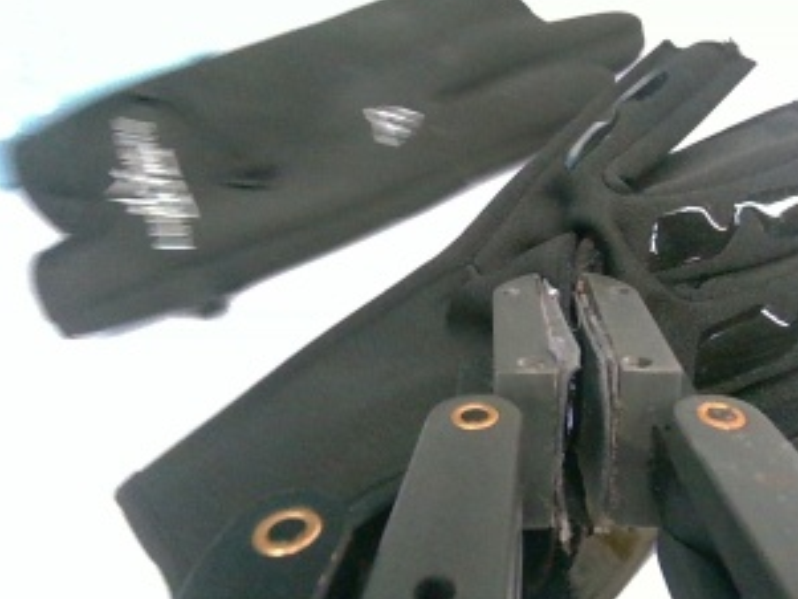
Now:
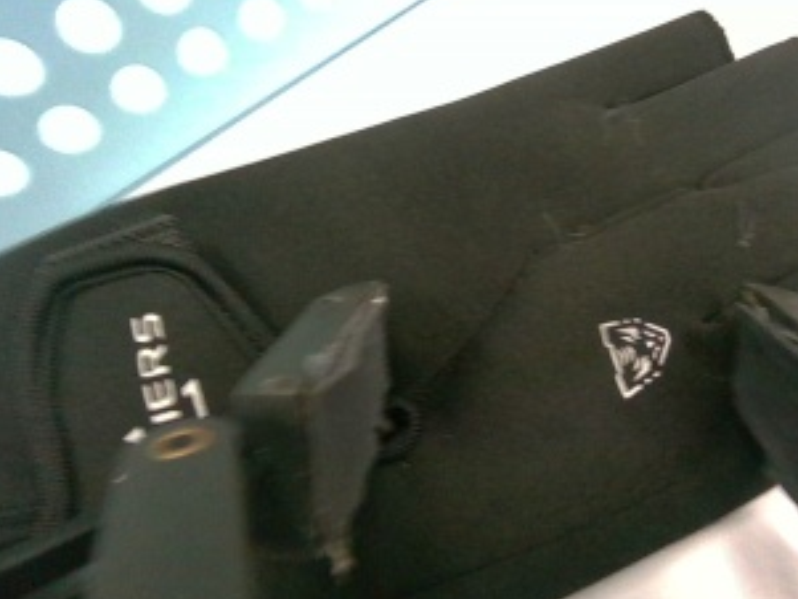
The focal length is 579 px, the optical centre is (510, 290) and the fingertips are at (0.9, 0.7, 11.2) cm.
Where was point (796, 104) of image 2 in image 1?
[497, 0]
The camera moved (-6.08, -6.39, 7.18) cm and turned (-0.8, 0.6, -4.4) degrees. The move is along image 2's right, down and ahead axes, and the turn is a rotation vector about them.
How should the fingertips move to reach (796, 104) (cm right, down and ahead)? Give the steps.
Same point in image 1: (497, 0)
Lens distortion: small
Corrected for the turn = (497, 0) rotated by (0.8, -0.6, 4.4) degrees = (514, -11)
Disparity in x = 514 - 796 = -282 px
Pixels from centre = 514 - 510 = 4 px
Depth = (focal length * move right - pixels from centre * move ahead) / disparity = (579 * (-6.08) - 4 * 7.18) / (-282) = (-3520.32 - 28.72) / (-282) = -3549.04 / (-282) = 12.6 cm
Right of the camera = (x - centre x) * depth / focal length = (796 - 510) * 12.6 / 579 = 6.2 cm
Down from the camera = (y - centre y) * depth / focal length = (104 - 290) * 12.6 / 579 = -4.0 cm
From the fingertips = (right, down, depth) - fingertips = (6.2, -4.0, 12.6) - (0.9, 0.7, 11.2) = (5.3, -4.7, 1.4) cm
Between the fingers? no
